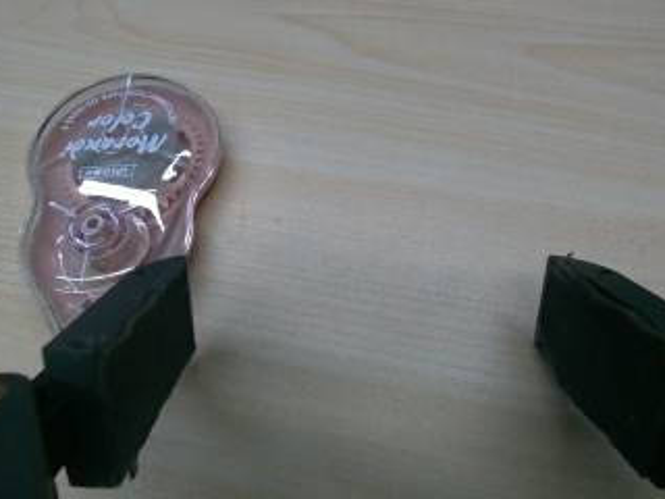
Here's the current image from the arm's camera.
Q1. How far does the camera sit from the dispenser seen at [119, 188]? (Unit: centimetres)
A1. 11.3

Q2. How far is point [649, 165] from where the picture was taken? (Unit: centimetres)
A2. 13.2

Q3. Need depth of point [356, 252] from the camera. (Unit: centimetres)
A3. 11.9

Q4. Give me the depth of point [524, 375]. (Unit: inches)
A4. 4.1

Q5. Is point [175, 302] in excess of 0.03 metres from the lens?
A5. yep

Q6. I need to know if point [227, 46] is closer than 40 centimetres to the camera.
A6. yep

